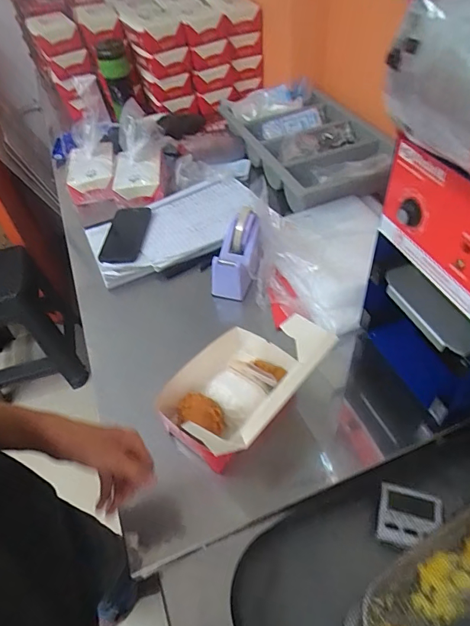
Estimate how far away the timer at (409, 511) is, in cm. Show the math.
Endpoints: (376, 515), (443, 515)
Actual size ≈ 7.6 cm
Size in pixels = 443 − 376 = 67 px
Focal length ≈ 420 px
Distance from the camera = focal length × actual size / size in pixels = 420 × 7.6 / 67 = 47.6 cm
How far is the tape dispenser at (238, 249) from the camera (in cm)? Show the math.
Endpoints: (256, 214), (214, 296)
Actual size ≈ 17.4 cm
Size in pixels = √((256 − 214)² + (296 − 214)²) = 92 px
Distance from the camera = focal length × actual size / size in pixels = 420 × 17.4 / 92 = 79.4 cm
